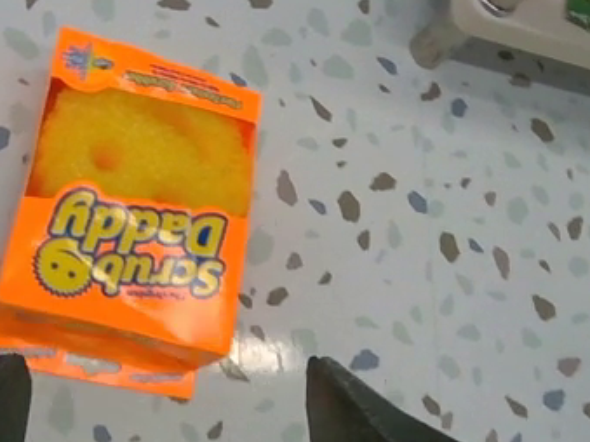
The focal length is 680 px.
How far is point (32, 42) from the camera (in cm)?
34.7
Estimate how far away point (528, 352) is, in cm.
41.0
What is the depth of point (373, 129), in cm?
41.1
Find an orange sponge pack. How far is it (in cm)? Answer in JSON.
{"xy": [119, 279], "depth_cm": 28.8}
